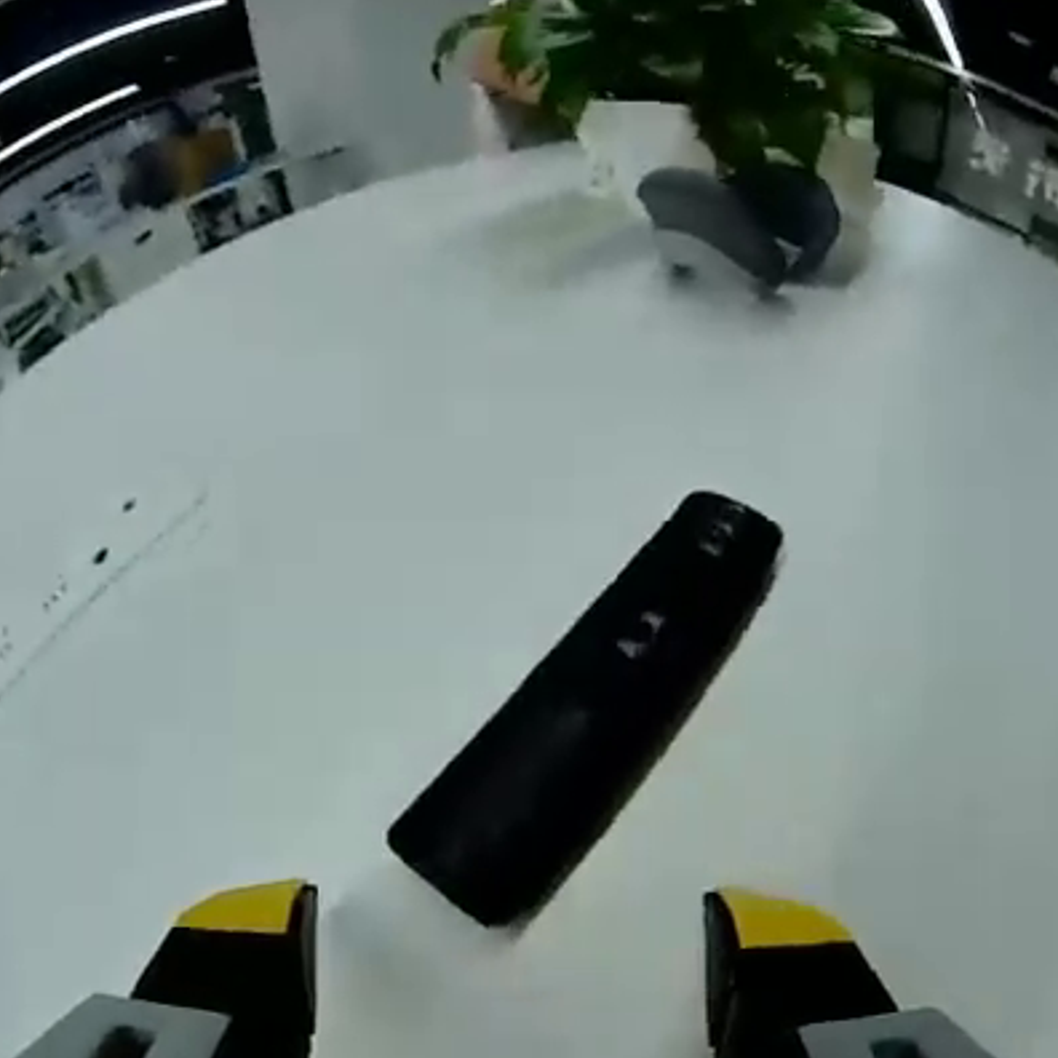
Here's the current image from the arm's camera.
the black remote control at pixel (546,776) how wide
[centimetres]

4.2

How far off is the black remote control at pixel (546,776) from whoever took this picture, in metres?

0.138

